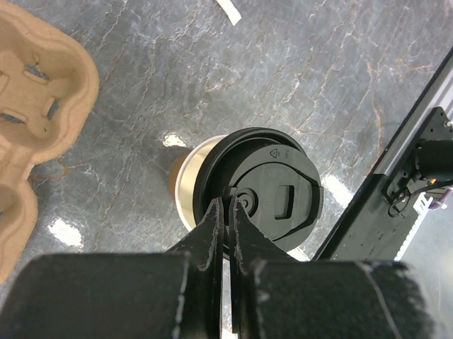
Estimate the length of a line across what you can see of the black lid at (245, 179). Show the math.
Physical size ≈ 8.1 cm
Opposite edges: (201, 166), (322, 203)
Size in the image = √((322 - 201)² + (203 - 166)²) = 127 px
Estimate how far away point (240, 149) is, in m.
0.161
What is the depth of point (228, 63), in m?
0.314
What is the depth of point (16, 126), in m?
0.224
